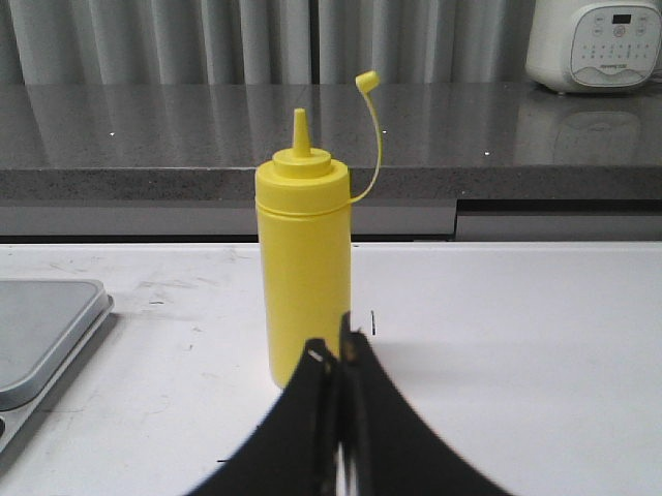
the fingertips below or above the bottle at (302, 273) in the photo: below
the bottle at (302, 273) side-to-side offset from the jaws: 2.0 cm left
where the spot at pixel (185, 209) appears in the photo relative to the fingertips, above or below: above
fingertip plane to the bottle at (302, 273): 19.5 cm
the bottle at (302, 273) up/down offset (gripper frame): 6.4 cm down
